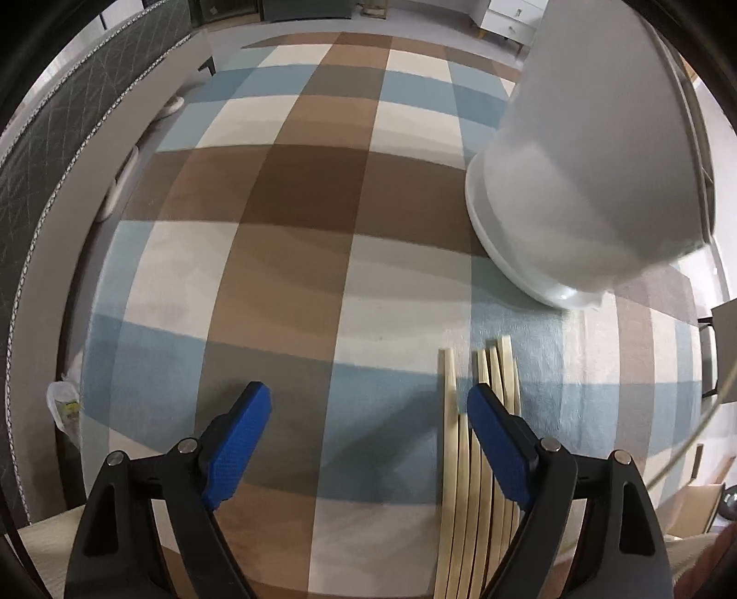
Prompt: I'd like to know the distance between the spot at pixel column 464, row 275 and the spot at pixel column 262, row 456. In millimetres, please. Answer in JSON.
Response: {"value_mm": 131}

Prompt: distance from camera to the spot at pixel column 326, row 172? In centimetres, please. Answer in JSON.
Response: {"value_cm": 14.8}

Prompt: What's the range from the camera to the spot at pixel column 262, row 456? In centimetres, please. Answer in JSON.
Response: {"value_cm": 10.9}

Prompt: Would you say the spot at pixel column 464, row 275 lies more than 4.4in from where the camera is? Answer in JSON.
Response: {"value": true}

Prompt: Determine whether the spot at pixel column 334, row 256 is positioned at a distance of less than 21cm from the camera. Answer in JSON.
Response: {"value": true}

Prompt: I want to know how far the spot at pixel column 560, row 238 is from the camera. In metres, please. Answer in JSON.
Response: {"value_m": 0.090}

